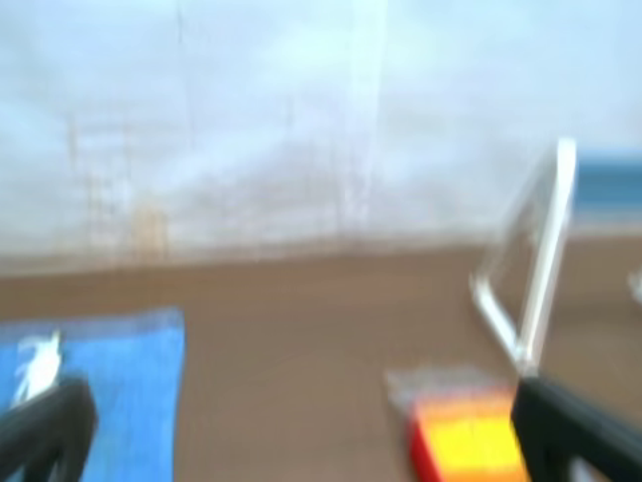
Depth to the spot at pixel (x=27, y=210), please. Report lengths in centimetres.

67.4cm.

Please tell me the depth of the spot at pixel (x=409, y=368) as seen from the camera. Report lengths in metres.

0.582m.

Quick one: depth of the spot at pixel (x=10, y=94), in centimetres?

59.1cm.

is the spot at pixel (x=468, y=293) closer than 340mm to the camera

No.

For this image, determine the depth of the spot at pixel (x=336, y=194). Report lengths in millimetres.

779mm.

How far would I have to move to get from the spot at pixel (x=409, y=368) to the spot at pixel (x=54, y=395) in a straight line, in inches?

21.4in.

